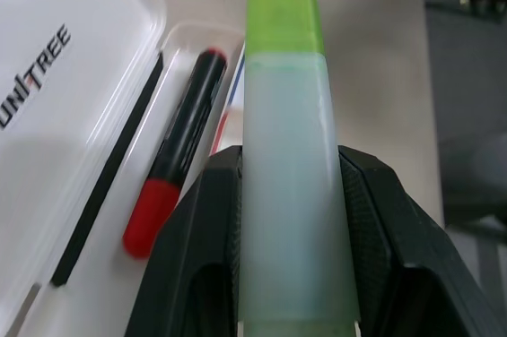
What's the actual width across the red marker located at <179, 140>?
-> 1.8 cm
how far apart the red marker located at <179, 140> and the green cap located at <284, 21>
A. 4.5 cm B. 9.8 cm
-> B
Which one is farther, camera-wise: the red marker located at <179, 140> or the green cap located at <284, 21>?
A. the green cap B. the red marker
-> B
